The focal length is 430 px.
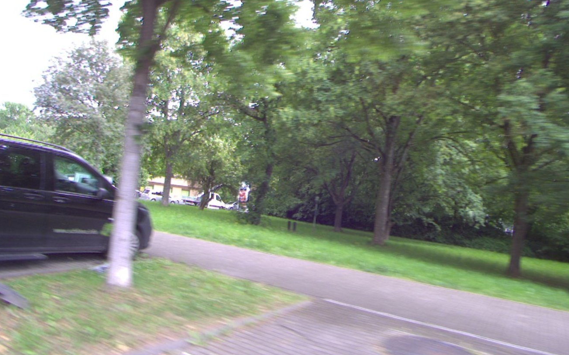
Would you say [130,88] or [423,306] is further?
[423,306]

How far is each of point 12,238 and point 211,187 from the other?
113ft

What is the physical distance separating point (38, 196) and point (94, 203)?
3.06ft

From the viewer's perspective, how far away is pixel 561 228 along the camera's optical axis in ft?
100

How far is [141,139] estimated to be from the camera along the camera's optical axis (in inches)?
204

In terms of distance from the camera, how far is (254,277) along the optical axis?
7353 millimetres

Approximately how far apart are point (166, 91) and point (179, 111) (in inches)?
1063

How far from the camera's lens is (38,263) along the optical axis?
6764 mm

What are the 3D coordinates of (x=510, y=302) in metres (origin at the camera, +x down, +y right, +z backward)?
(2.16, 4.03, -7.59)

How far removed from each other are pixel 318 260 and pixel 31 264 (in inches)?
236

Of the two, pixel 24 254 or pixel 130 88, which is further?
pixel 24 254

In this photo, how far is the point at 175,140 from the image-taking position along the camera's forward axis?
30.2 m

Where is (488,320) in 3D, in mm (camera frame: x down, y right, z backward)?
(1964, 2918, -6049)

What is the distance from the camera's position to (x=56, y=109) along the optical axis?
21.0 meters

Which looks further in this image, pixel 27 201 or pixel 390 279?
pixel 390 279

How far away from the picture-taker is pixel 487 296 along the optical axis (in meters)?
7.84

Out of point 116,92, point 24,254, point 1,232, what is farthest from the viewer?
point 116,92

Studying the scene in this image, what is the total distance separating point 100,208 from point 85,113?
14361mm

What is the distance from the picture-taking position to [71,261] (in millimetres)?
7120

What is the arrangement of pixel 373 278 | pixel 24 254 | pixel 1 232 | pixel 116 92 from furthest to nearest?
1. pixel 116 92
2. pixel 373 278
3. pixel 24 254
4. pixel 1 232

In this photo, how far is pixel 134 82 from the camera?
524cm

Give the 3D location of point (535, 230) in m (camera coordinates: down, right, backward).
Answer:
(4.12, 19.97, -34.37)

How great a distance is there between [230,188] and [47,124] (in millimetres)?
21362
